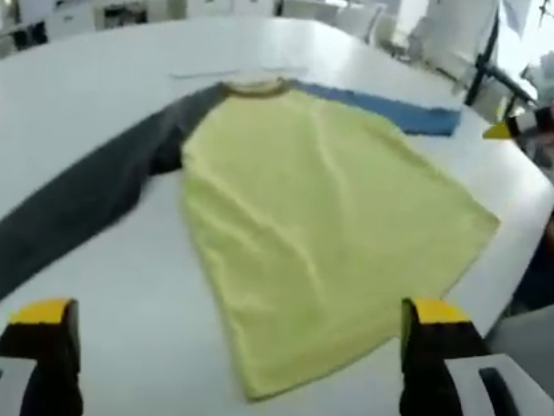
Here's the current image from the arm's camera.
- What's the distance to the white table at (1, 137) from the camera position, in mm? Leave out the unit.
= 275
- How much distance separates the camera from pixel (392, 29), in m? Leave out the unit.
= 2.98
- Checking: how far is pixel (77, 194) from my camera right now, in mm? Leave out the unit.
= 237
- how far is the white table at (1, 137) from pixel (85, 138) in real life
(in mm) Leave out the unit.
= 183
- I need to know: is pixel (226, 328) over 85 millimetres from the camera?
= yes
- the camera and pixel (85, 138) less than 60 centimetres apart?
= yes
